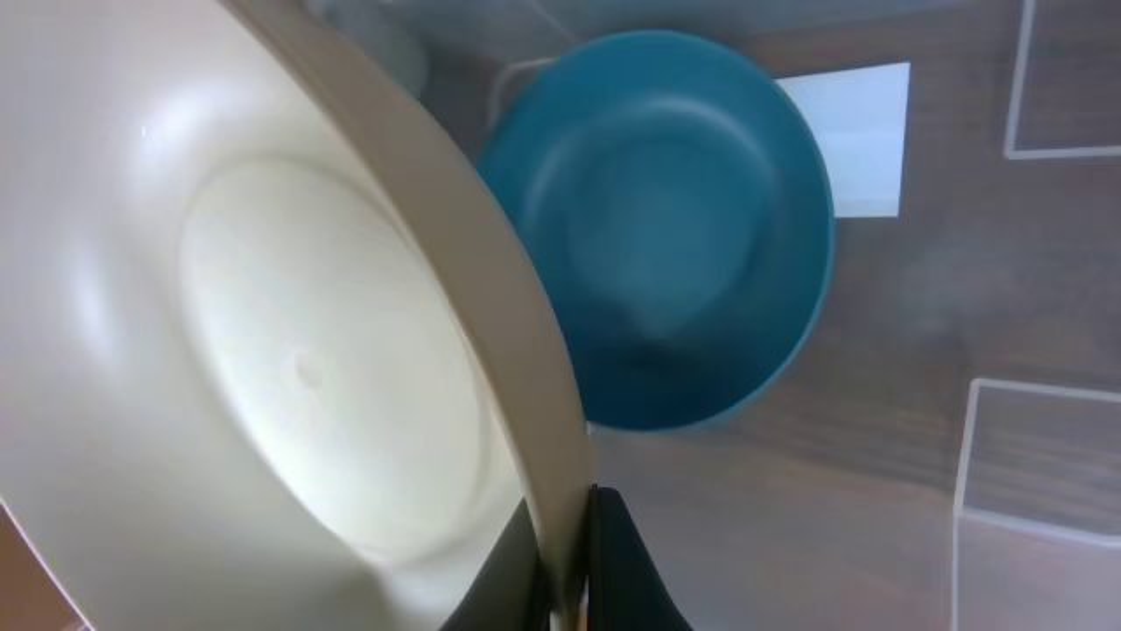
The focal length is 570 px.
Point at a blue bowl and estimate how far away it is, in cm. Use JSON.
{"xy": [652, 167], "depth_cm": 32.9}
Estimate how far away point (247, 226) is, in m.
0.16
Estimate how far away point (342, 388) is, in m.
0.16
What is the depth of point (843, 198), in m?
0.29
